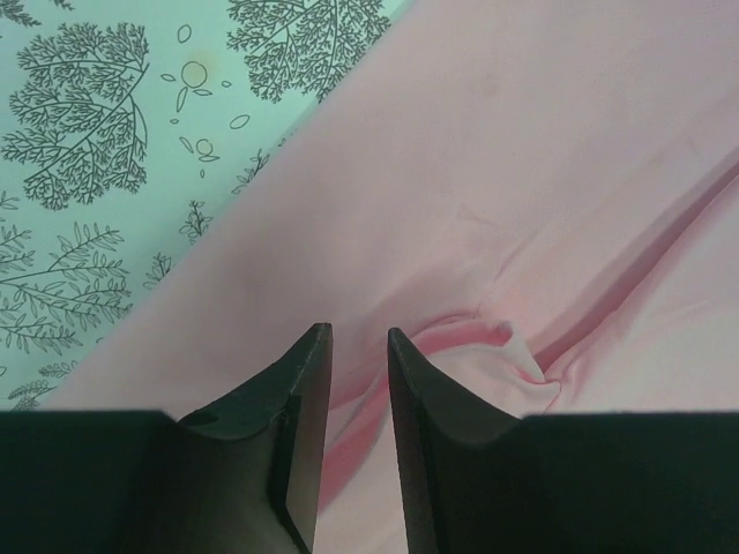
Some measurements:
Operator: Relative to my gripper, is the pink cloth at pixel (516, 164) on the left or the right? Answer in JSON.
Robot: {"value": "right"}
Operator: From the tips of the fingers, how far forward along the approach axis is the pink cloth? (in cm) Answer in JSON.
Robot: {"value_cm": 6.7}
